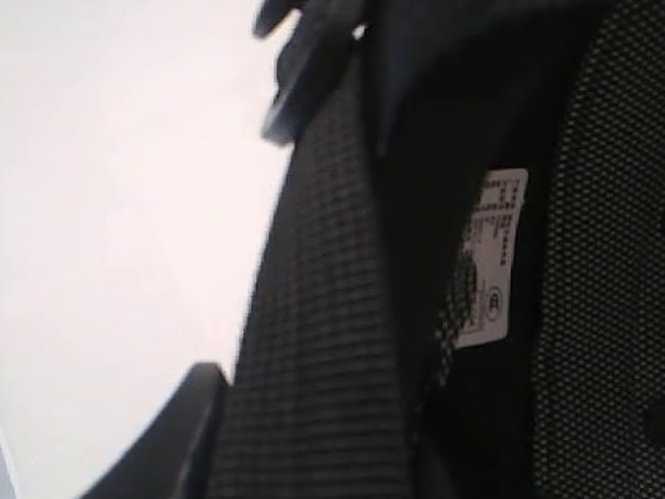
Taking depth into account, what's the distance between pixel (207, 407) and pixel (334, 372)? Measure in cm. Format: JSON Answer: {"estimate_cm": 2.3}
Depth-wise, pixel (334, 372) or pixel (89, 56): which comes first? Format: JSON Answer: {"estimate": "pixel (334, 372)"}
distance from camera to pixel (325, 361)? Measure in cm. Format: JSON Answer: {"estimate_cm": 8.4}
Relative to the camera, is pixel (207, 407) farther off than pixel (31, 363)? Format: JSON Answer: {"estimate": false}
